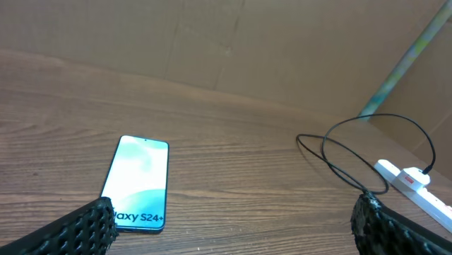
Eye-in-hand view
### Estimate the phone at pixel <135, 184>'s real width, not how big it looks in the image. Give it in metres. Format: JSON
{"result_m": 0.073}

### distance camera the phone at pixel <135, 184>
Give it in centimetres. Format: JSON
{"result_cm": 28.5}

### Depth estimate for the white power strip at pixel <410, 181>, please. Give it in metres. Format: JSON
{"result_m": 0.520}

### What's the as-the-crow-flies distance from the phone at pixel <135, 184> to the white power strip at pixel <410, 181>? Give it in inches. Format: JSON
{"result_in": 23.1}

